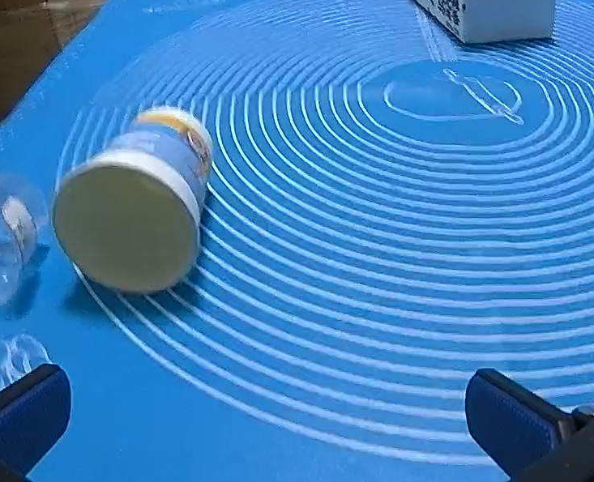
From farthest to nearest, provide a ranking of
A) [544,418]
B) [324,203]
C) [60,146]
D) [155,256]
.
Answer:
[60,146], [324,203], [155,256], [544,418]

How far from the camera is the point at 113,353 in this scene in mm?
258

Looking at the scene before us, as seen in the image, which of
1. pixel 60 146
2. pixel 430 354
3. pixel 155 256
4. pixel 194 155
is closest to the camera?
pixel 430 354

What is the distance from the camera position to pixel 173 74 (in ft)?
1.54

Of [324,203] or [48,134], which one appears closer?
[324,203]

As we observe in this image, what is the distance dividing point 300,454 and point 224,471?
1.13 inches

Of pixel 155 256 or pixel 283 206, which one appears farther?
pixel 283 206

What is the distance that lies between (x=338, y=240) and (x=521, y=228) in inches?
3.78

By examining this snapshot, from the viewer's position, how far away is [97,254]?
0.891 ft

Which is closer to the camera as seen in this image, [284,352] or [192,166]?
[284,352]

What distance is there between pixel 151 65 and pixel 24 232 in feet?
0.85

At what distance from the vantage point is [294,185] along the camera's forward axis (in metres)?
0.34

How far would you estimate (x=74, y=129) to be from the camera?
1.361 ft

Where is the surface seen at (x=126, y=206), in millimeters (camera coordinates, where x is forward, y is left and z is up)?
(257, 75, 15)

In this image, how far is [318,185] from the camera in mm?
339

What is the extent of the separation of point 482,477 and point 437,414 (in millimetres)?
32

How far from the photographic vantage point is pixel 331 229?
310 millimetres

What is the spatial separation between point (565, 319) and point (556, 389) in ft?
0.13

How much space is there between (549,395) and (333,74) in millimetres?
300

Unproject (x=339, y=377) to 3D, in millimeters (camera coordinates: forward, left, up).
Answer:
(241, -17, -55)

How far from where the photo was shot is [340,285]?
28.1cm

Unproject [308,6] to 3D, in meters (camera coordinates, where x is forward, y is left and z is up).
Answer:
(0.563, -0.012, 0.230)

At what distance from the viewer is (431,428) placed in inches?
8.63
